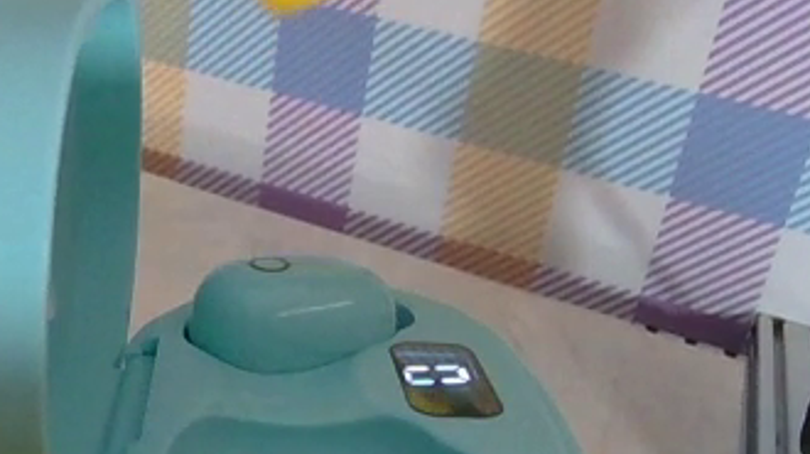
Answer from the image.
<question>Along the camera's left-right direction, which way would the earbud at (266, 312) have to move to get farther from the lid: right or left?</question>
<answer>Right.</answer>
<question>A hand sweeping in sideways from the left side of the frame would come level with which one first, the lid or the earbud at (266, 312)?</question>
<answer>The lid.</answer>
